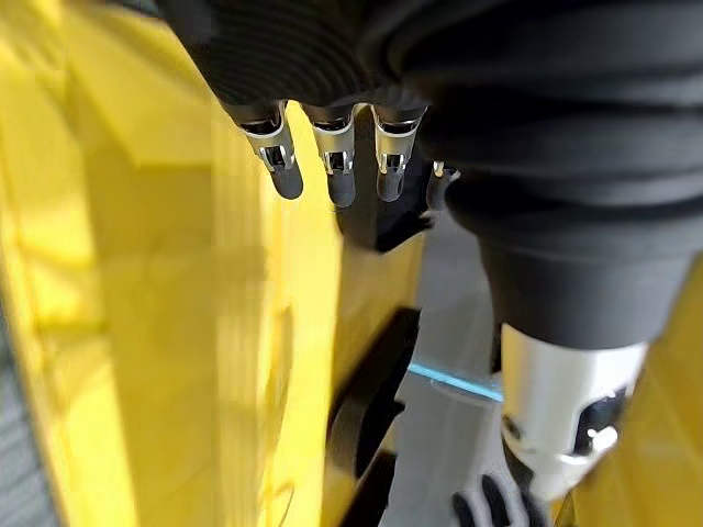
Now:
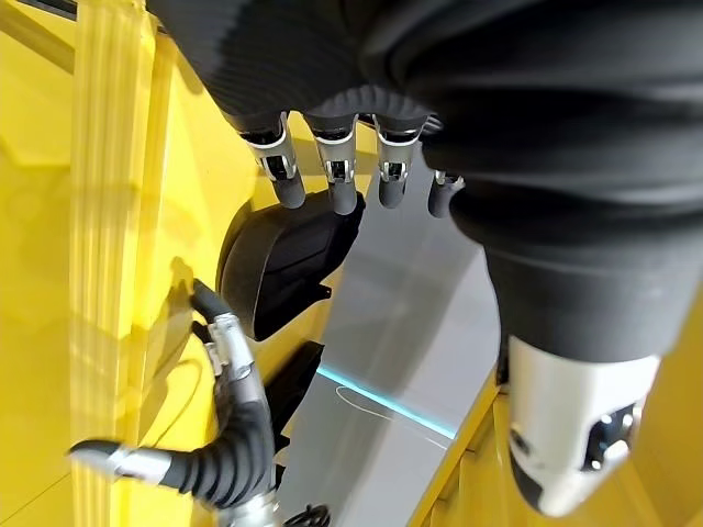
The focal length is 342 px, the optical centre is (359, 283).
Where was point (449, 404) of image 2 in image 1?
hidden
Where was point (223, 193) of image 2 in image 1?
hidden
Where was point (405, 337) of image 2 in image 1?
hidden
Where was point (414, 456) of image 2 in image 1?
hidden
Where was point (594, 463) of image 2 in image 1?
on the gripper
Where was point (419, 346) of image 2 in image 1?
hidden
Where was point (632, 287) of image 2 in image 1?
on the gripper
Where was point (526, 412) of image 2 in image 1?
on the gripper
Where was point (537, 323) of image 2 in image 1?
on the gripper
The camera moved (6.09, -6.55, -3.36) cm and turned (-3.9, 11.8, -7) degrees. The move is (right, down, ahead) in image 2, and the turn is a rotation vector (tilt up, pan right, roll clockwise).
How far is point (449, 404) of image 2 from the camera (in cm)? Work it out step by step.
Match in image 1: hidden, so can't triangulate
Depth by eye ~ 90.0 cm
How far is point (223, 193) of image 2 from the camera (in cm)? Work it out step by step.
Match in image 1: hidden, so can't triangulate
Depth by eye ~ 27.9 cm
